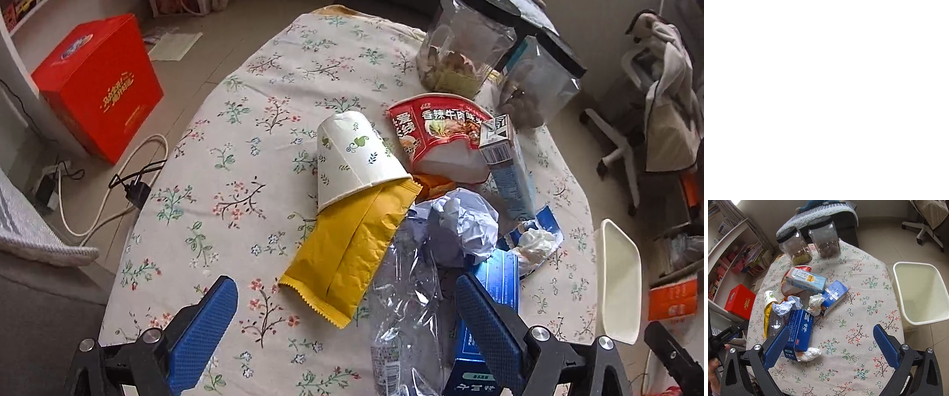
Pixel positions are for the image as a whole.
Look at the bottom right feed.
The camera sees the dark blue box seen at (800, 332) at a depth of 24 cm.
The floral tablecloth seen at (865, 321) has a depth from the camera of 25 cm.
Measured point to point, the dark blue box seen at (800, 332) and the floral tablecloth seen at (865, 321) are 16 cm apart.
